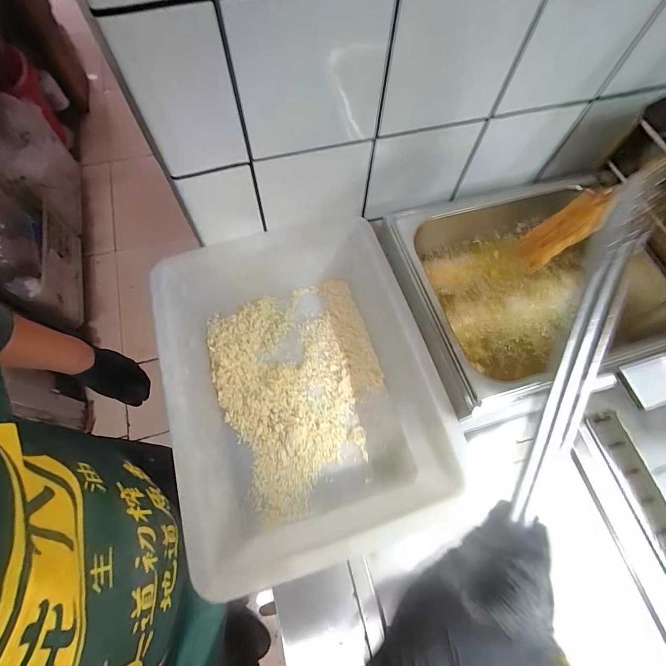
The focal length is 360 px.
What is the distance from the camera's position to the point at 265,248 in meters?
0.57

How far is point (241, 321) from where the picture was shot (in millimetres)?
616

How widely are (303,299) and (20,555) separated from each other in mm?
508

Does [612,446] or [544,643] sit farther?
[612,446]

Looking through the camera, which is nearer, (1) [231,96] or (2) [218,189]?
(1) [231,96]

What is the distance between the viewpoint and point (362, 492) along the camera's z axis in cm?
51.3

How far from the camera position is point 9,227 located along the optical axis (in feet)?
5.61

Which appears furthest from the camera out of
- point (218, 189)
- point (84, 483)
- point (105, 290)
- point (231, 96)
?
point (105, 290)

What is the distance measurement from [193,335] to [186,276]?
4.91 inches

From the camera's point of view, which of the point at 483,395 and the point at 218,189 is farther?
the point at 218,189

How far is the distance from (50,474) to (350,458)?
1.217ft

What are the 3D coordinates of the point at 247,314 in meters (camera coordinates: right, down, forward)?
(-0.150, -0.033, 0.625)

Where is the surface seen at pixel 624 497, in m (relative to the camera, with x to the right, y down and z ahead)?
(0.457, 0.258, 0.559)

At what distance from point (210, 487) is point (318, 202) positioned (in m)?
0.42

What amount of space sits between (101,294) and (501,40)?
7.518 feet

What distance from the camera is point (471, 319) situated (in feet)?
1.78

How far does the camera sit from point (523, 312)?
1.823 ft

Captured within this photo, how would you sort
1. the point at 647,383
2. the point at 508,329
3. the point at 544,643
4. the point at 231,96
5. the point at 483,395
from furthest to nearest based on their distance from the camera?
the point at 647,383
the point at 508,329
the point at 483,395
the point at 231,96
the point at 544,643

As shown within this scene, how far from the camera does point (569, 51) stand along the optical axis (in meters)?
0.45

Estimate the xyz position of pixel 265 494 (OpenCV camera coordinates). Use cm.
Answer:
(-9.6, 23.0, 50.8)

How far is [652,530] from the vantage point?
542mm

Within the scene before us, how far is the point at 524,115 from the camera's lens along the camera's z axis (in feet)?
1.75

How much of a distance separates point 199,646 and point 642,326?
765 mm
